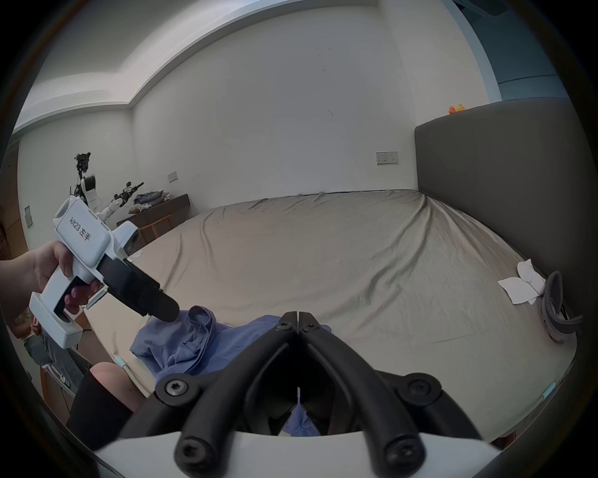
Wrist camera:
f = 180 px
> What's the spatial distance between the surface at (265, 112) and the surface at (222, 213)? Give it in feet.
3.0
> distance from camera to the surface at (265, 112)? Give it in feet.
4.0
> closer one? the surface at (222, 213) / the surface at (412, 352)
surface at (412, 352)
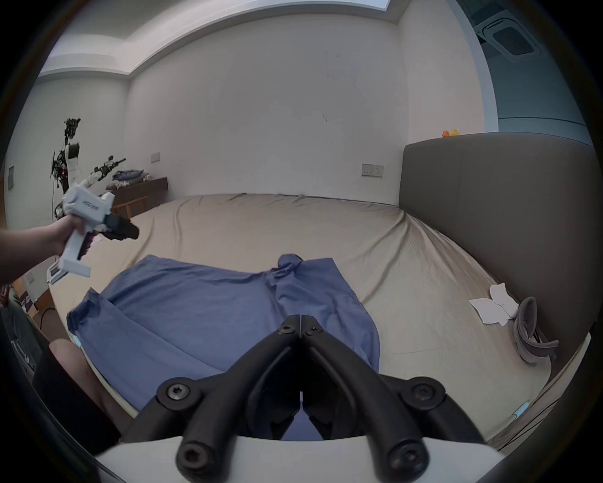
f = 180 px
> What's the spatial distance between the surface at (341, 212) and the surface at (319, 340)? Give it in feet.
3.2
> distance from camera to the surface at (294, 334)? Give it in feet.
0.3
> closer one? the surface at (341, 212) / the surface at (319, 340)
surface at (319, 340)
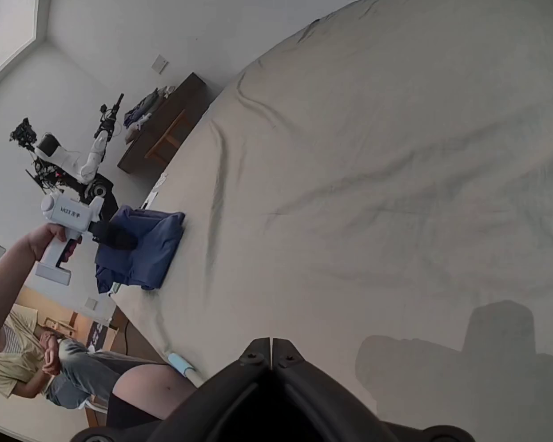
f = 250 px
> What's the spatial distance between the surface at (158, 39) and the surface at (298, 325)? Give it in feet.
6.6
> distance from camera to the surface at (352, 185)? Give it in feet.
0.9
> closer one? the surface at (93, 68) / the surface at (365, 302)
surface at (365, 302)
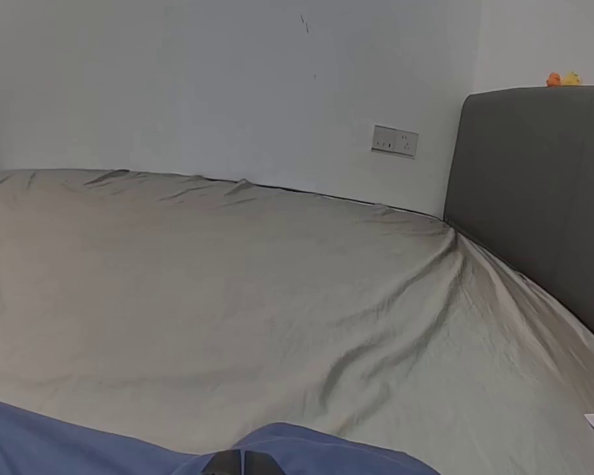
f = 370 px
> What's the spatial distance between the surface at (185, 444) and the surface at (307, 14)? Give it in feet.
4.7
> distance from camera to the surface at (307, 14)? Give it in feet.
4.2
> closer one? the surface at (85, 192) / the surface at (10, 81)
surface at (85, 192)
